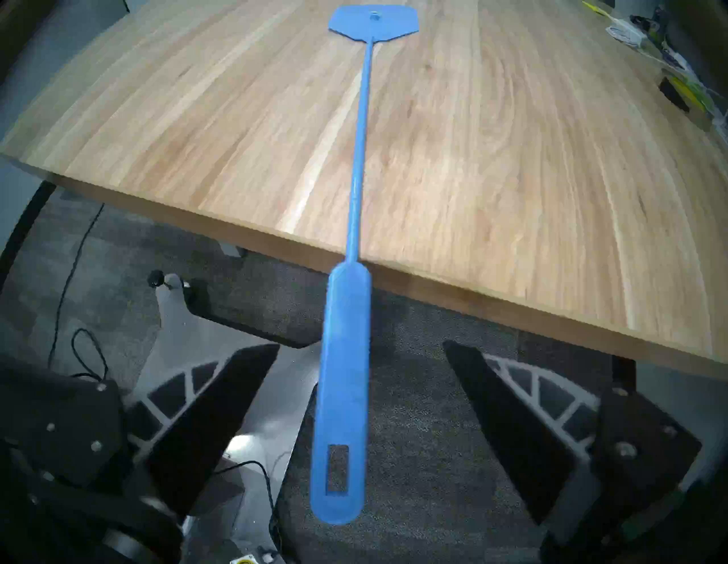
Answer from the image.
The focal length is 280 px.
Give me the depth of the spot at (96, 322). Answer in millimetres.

About 961 millimetres.

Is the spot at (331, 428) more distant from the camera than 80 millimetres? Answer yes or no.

Yes.

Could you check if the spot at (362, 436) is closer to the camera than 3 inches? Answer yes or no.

No.

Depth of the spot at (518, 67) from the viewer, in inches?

About 9 inches.

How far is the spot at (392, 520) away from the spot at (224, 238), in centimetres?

About 87 centimetres.

